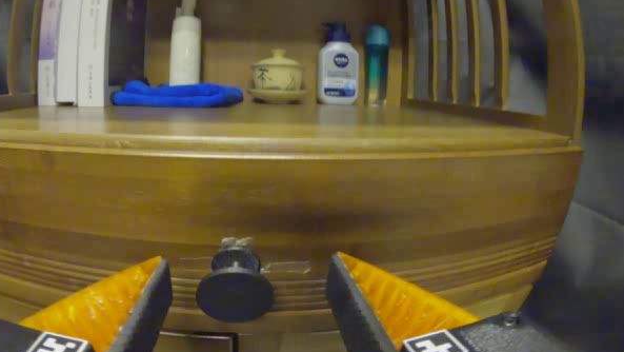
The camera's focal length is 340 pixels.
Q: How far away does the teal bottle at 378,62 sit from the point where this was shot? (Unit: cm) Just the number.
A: 51.9
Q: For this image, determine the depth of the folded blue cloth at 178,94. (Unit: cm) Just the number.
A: 35.2
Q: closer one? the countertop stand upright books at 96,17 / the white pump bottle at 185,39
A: countertop stand upright books
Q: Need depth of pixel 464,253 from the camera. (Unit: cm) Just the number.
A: 22.2
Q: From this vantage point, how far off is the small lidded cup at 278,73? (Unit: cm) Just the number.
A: 43.4
